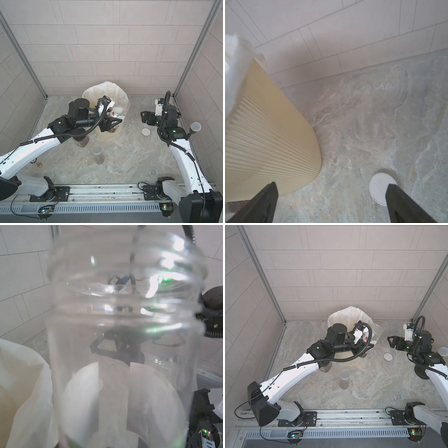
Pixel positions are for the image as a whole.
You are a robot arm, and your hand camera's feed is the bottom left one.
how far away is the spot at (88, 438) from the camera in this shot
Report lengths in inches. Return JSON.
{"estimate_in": 4.7}

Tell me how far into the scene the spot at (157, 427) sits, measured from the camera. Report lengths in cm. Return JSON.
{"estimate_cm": 7.0}

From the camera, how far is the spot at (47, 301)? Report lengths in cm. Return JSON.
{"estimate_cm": 68.7}

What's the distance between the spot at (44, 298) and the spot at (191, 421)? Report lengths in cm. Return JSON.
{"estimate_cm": 79.4}

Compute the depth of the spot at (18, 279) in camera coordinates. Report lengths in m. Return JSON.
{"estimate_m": 0.526}

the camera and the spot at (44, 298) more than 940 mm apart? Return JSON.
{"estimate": false}

